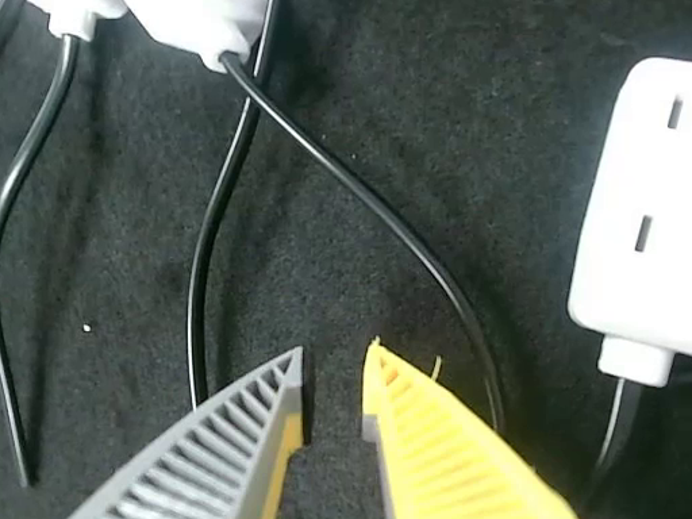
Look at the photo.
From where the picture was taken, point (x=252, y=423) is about 4.1 in away.
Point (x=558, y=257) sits 5.3 in from the camera.
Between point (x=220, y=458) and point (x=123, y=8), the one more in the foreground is point (x=220, y=458).
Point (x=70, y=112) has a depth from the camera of 6.9 in.
